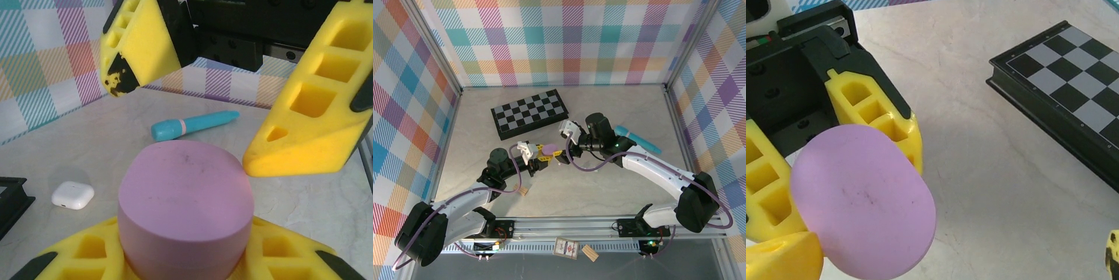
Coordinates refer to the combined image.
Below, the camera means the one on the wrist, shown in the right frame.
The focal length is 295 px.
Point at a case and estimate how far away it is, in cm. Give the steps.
Location: (862, 202)
Edges: (819, 134), (909, 270)
Apparent size = √((909 − 819)² + (270 − 134)²) = 163 px
Actual size ≈ 5.8 cm
Depth = focal length × actual size / apparent size = 295 × 5.8 / 163 = 10.5 cm
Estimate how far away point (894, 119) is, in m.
0.132
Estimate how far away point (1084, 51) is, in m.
0.449
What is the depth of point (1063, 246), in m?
0.313
